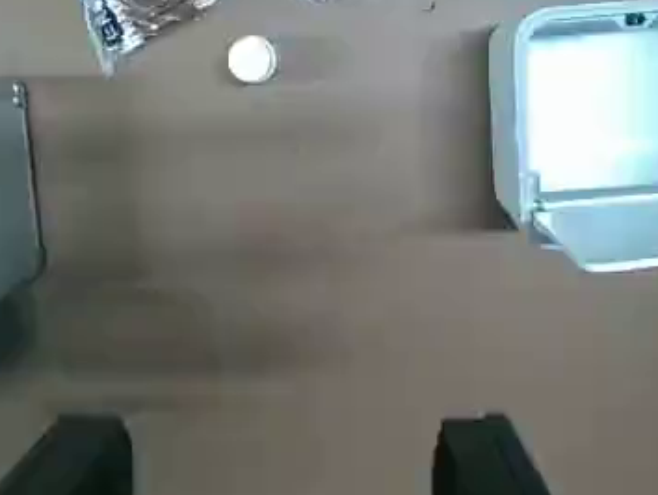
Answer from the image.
- Along the viewing direction, how far away is the point at (315, 6), in centimeters? Tell me briefly.
- In camera coordinates, the point at (315, 6) has a depth of 52.9 cm.
- Not the pixel distance, the real one: how far is the point at (315, 6) from the point at (214, 324), in centimeters? Tell me briefly.
- The 3D distance between the point at (315, 6) and the point at (214, 324) comes to 26.6 cm.
- how far away is the point at (454, 93) from the camera in this shot
Give it in centimeters. Tell me briefly.
- The estimated depth of the point at (454, 93) from the camera is 54.2 cm.
- How far does the point at (214, 324) lie from the point of view of this shot, in centimeters? Tell me briefly.
- The z-distance from the camera to the point at (214, 324) is 59.7 cm.
